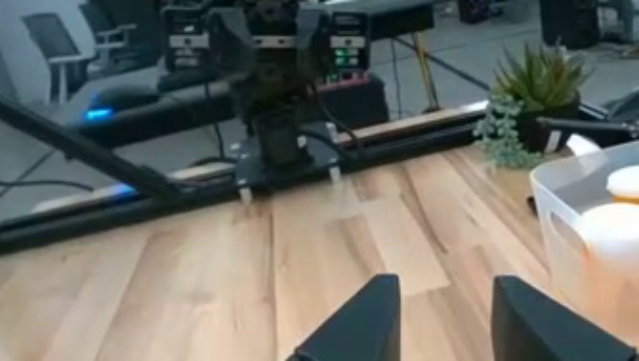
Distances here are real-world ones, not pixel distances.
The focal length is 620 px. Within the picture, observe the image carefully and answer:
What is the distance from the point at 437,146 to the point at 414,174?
8.0 cm

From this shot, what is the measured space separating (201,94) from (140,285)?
0.579 meters

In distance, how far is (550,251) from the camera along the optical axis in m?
0.417

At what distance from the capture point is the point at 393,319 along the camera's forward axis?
8.6 centimetres

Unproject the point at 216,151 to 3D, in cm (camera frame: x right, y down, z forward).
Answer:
(-17.6, -5.0, 111.8)

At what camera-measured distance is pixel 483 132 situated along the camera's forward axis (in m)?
0.679

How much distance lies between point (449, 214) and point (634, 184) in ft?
0.688

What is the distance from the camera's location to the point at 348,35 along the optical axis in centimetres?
58.0

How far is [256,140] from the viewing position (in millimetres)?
828

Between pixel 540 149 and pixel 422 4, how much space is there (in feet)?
1.969

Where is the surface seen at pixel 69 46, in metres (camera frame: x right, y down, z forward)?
(-1.814, -0.981, 4.812)

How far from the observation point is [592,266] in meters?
0.350

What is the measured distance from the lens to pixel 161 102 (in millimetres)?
1126

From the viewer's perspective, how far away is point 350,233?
0.586 m

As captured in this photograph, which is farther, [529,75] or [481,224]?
[529,75]

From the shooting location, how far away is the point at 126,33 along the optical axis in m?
4.634

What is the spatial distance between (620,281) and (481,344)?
0.098m

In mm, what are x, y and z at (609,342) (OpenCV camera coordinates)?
(37, 21, 74)

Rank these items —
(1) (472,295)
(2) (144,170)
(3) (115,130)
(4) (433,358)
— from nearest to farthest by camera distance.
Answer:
(4) (433,358), (1) (472,295), (2) (144,170), (3) (115,130)

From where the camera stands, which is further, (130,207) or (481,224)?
(130,207)

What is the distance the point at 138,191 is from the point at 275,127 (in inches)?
7.82

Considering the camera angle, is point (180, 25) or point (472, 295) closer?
point (472, 295)

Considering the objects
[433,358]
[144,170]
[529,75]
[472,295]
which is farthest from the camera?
[144,170]
